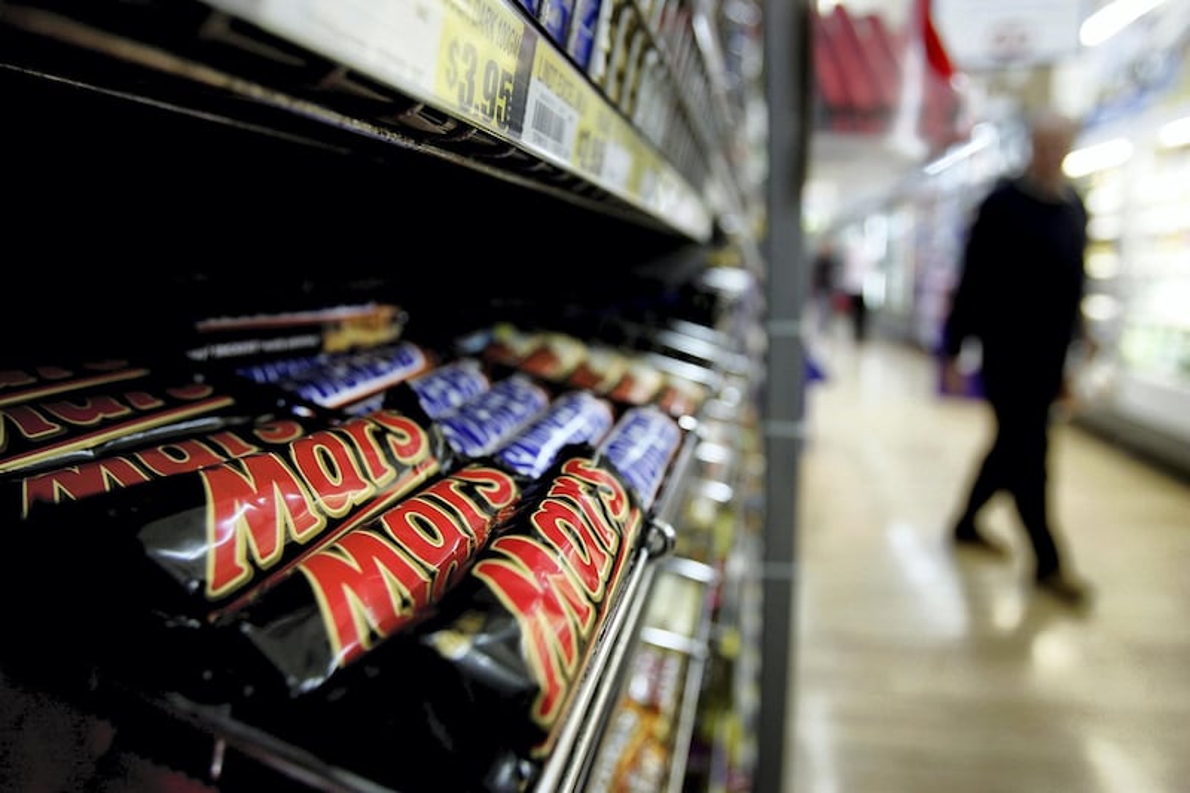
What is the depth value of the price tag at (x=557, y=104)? around 11.7 in
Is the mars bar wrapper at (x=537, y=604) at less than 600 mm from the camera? yep
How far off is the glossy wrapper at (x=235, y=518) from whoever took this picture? around 9.7 in
